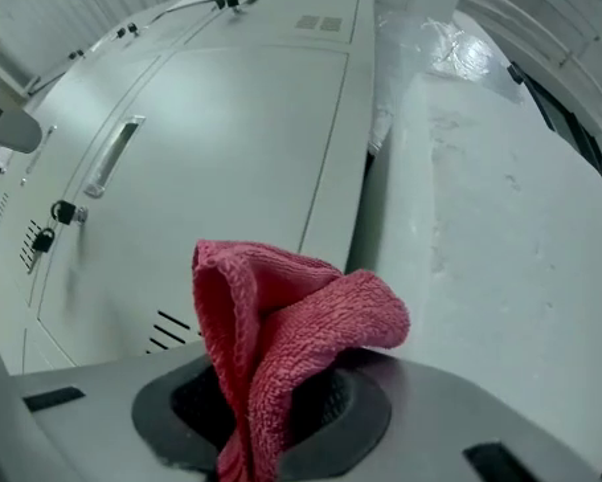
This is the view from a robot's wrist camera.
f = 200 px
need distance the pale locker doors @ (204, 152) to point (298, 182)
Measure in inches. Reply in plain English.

The 3D distance between the pale locker doors @ (204, 152) and point (298, 182) comes to 3.3 inches.

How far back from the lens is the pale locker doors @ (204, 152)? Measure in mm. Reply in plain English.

The pale locker doors @ (204, 152) has a depth from the camera of 145 millimetres.

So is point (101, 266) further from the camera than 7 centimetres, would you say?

yes

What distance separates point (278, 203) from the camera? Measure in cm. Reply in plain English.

The z-distance from the camera to point (278, 203) is 13.4 centimetres.

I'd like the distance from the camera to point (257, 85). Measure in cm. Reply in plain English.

The distance from the camera to point (257, 85) is 16.7 centimetres.

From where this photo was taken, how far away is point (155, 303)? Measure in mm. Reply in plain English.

Point (155, 303) is at a depth of 115 millimetres.

